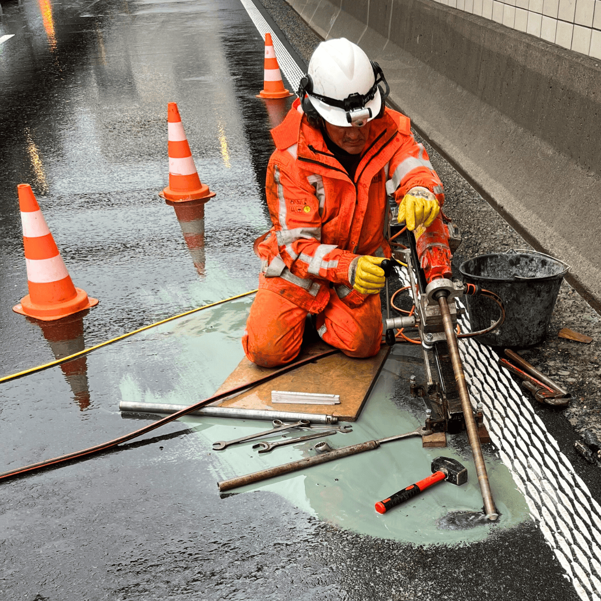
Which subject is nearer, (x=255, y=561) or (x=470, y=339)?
(x=255, y=561)

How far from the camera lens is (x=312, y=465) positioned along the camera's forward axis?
297 cm

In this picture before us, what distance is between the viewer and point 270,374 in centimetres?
367

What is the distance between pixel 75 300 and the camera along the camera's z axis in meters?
4.52

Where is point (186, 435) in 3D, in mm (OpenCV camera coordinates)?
(-518, 611, 3266)

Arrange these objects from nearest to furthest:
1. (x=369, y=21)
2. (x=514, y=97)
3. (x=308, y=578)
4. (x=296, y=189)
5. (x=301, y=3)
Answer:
1. (x=308, y=578)
2. (x=296, y=189)
3. (x=514, y=97)
4. (x=369, y=21)
5. (x=301, y=3)

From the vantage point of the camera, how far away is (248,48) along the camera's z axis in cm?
1267

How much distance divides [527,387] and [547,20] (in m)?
2.71

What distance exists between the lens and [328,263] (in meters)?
3.41

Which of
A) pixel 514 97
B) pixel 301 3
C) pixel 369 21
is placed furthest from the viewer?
pixel 301 3

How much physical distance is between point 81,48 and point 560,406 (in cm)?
1345

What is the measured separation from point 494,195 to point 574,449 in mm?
2634

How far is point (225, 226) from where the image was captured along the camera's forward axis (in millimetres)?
5730

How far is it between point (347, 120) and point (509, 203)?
6.56 feet

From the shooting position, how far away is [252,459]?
3.07 meters

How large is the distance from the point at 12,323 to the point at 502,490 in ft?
10.1

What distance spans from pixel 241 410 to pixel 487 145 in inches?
126

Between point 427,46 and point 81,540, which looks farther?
point 427,46

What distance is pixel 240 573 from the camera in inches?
97.2

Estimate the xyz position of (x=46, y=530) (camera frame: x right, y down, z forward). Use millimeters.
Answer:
(-967, 875, 2742)

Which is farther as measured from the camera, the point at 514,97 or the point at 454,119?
the point at 454,119

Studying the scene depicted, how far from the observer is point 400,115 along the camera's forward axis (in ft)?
12.3

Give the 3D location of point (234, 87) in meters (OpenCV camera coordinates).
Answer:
(-0.93, -3.01, 10.20)
